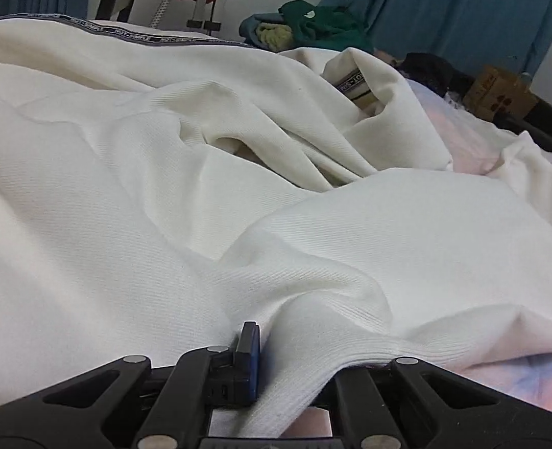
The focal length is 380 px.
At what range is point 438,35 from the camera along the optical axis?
5.517 feet

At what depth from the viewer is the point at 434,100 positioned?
0.645 metres

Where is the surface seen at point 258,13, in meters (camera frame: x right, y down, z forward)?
(-0.077, -0.970, 1.561)

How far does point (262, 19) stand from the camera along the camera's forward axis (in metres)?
1.420

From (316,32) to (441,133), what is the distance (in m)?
0.937

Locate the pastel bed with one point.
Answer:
(537, 377)

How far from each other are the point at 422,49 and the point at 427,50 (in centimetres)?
3.0

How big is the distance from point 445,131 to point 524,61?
1.909 m

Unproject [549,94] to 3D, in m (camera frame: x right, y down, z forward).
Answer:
(1.613, -0.788, 1.731)

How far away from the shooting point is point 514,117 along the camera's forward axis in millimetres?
1261

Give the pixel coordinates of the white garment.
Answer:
[73,204]

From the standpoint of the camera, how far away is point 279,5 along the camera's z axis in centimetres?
156.2

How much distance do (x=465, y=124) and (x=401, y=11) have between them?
4.163ft

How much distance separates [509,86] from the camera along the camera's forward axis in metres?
1.625

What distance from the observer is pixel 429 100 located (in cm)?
63.3

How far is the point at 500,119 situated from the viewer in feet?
4.166
